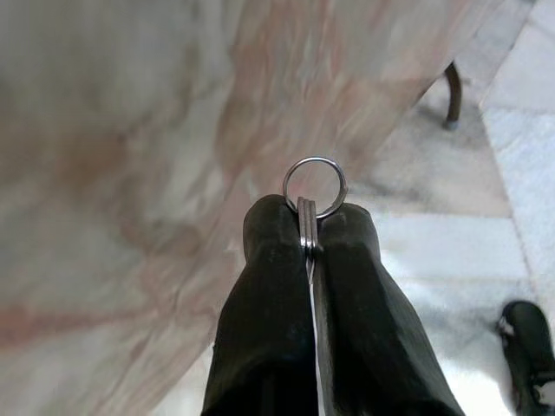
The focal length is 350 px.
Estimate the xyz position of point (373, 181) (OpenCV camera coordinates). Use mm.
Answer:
(187, -51, 694)

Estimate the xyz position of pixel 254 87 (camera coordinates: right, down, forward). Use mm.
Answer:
(-10, -49, 144)

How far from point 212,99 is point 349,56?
0.350 ft

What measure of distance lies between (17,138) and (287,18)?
0.100 metres

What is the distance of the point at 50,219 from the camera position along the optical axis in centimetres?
10.5

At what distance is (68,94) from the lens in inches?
3.23

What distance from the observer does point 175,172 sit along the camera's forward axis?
0.137 metres

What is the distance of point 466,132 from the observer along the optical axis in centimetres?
71.0

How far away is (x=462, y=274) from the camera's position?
2.096 feet

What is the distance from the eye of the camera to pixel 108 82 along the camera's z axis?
0.292 ft

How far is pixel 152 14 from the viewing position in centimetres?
8.6

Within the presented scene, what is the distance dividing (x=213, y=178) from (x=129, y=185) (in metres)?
0.047

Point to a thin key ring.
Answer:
(315, 186)

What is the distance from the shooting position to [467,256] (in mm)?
646

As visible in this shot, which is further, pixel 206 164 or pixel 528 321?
pixel 528 321

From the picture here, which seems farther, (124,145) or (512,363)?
(512,363)

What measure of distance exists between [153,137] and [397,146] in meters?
0.665

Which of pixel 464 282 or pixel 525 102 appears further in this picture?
pixel 525 102
